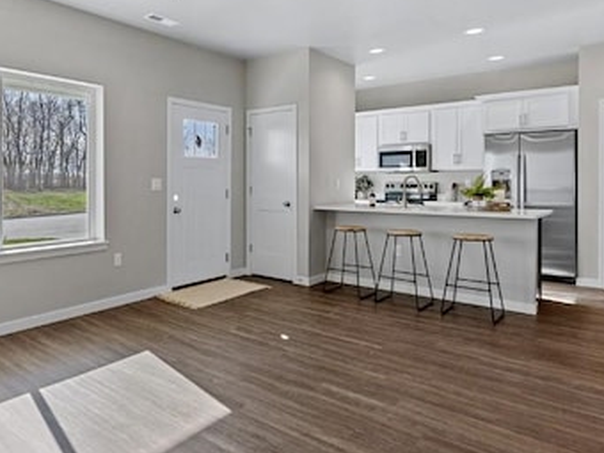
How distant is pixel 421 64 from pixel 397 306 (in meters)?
3.66

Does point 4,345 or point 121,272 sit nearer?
point 4,345

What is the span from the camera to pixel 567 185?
6531mm

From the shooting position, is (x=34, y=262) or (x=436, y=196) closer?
(x=34, y=262)

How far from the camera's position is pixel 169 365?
125 inches

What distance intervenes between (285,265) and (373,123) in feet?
11.6

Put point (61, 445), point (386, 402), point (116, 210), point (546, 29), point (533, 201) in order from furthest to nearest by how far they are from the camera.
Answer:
point (533, 201), point (546, 29), point (116, 210), point (386, 402), point (61, 445)

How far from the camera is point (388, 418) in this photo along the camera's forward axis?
2.74 metres

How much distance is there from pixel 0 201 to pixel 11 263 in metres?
0.53

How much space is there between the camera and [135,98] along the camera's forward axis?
4.44 metres

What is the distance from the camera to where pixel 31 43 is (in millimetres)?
3424

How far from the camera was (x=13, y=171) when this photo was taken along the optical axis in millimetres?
3508

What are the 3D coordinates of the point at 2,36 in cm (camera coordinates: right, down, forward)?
(-241, -154, 321)

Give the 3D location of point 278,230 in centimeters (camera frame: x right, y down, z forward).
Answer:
(-36, 2, 594)

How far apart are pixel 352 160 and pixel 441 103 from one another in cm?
213

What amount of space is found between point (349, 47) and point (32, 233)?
4.14 m

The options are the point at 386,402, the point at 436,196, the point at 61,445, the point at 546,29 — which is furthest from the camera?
the point at 436,196

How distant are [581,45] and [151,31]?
199 inches

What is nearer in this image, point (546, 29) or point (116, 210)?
point (116, 210)

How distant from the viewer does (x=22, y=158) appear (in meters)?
3.57

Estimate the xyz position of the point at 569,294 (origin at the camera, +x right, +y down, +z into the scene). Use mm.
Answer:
(2818, 689, 6058)

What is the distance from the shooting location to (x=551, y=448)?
262cm

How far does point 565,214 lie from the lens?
6560 mm
